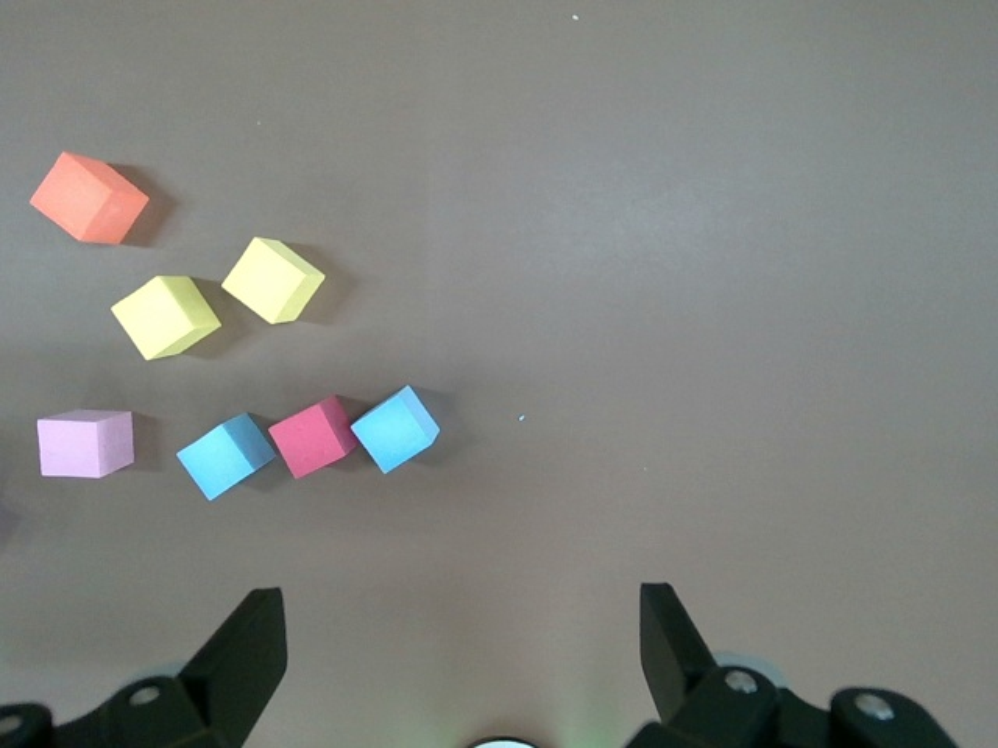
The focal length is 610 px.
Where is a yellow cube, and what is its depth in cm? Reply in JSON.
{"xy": [272, 279], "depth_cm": 58.4}
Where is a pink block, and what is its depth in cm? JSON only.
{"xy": [317, 437], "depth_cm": 60.7}
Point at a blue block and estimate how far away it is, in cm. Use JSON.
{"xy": [234, 451], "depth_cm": 61.2}
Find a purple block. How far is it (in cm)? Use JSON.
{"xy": [81, 443], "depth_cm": 61.2}
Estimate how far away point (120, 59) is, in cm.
61.6
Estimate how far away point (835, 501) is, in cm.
65.2
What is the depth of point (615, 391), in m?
0.645
